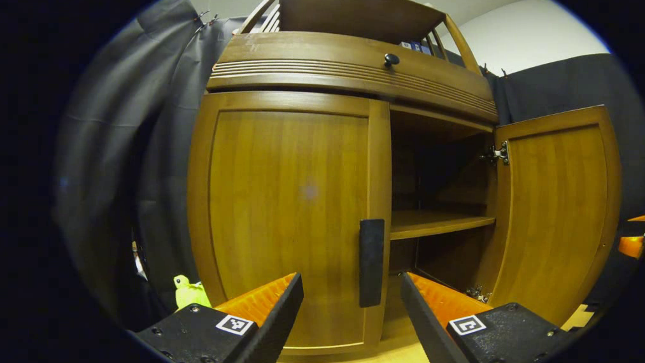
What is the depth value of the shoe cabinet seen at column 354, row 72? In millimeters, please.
Around 155 millimeters
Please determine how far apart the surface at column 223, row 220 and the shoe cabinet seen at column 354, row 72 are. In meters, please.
Around 0.172 meters
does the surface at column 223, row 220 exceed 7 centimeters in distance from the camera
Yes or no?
Yes
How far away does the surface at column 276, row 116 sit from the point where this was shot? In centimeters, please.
Around 14.2 centimeters
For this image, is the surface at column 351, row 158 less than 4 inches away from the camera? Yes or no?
No
